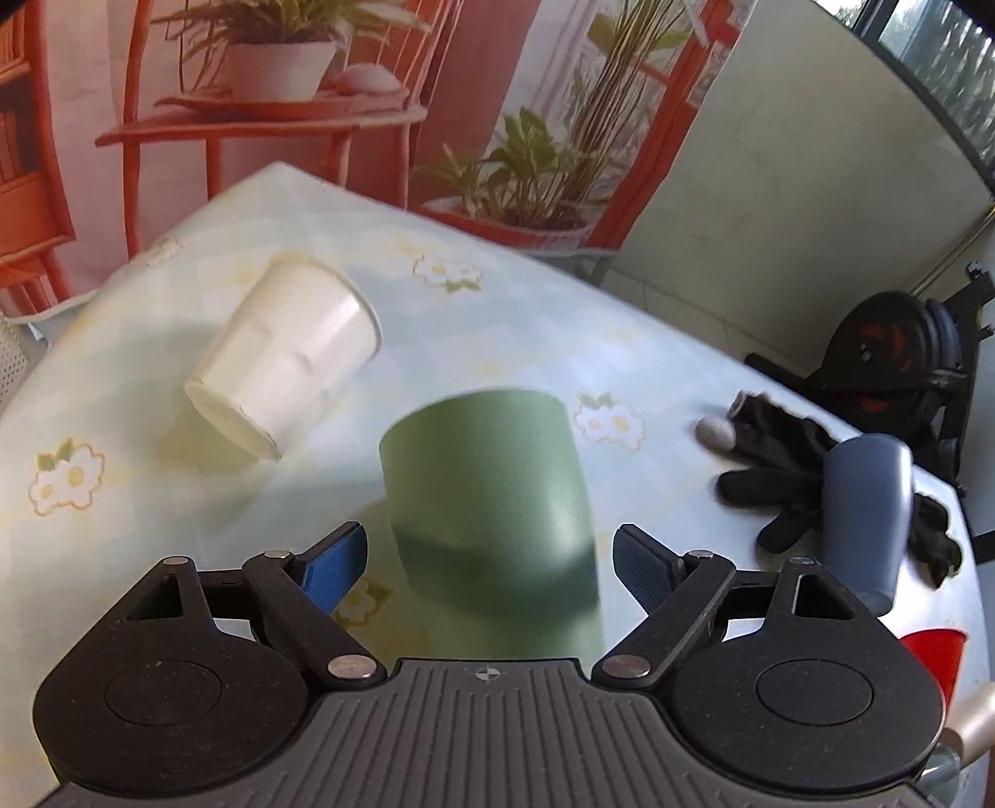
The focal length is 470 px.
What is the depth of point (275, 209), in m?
0.279
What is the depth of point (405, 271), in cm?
27.2
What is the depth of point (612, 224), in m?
0.853
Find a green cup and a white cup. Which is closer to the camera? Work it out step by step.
Green cup: at (490, 510), depth ~ 12.6 cm
White cup: at (286, 360), depth ~ 15.3 cm
Depths: 12.6 < 15.3
Closer to the camera: green cup
